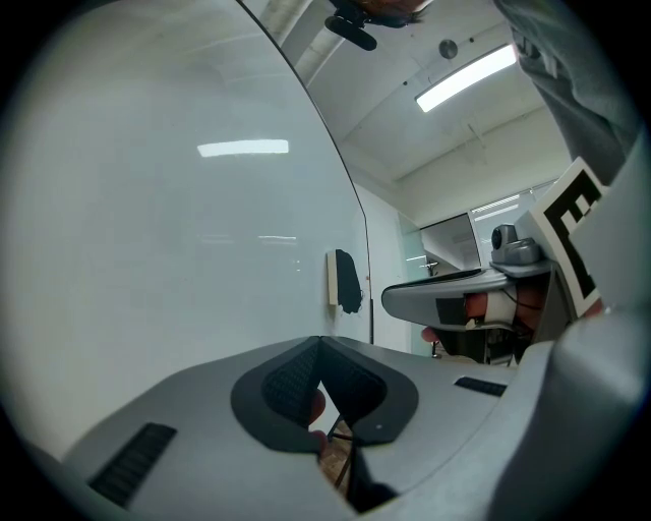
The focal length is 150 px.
Which is closer to the camera if you compare the eraser at (345, 282) and point (204, 282)?
Point (204, 282)
Estimate depth: point (381, 283).
About 59 in
From this vantage point, how far off is point (246, 129)?
About 5 in
Estimate the camera's range to point (233, 142).
About 5 in
Which has the larger depth value, point (339, 230) or point (365, 154)?
Point (365, 154)
